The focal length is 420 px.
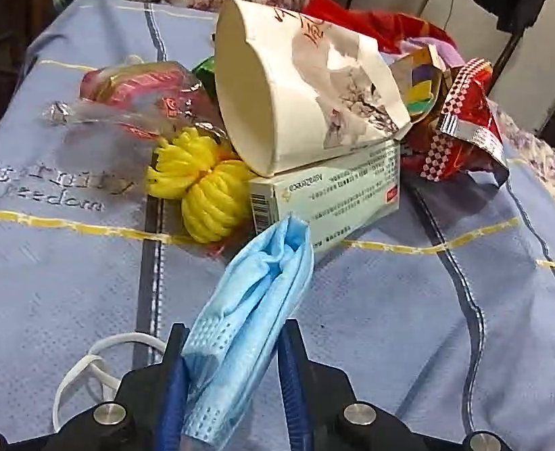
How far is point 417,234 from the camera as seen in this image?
245 millimetres

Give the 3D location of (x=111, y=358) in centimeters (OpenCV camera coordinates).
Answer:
(-5.8, 4.7, 13.3)

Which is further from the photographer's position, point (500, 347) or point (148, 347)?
point (500, 347)

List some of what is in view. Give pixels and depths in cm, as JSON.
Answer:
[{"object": "crumpled blue face mask", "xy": [256, 299], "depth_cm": 11.9}, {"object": "red checkered snack bag", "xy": [459, 130], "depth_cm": 20.0}, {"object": "white medicine box", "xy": [330, 197], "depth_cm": 18.2}, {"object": "torn paper cup", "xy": [290, 96], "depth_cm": 15.6}, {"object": "blue bedsheet", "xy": [19, 272], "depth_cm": 14.1}]

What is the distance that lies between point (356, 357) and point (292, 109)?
4.14 inches

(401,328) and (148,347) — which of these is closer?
(148,347)

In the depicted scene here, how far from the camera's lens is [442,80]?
0.216m

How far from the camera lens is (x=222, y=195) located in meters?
0.171

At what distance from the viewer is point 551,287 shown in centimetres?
26.1

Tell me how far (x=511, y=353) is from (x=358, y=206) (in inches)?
4.30

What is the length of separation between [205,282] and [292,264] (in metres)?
0.055

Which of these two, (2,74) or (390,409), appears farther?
(2,74)

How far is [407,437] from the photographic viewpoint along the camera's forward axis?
71mm

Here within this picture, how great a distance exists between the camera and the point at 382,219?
9.59 inches

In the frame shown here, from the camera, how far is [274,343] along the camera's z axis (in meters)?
0.118

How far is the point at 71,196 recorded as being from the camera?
178 mm

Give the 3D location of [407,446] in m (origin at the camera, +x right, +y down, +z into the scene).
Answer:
(0.026, 0.041, 0.068)

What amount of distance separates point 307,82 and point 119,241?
10.5 centimetres
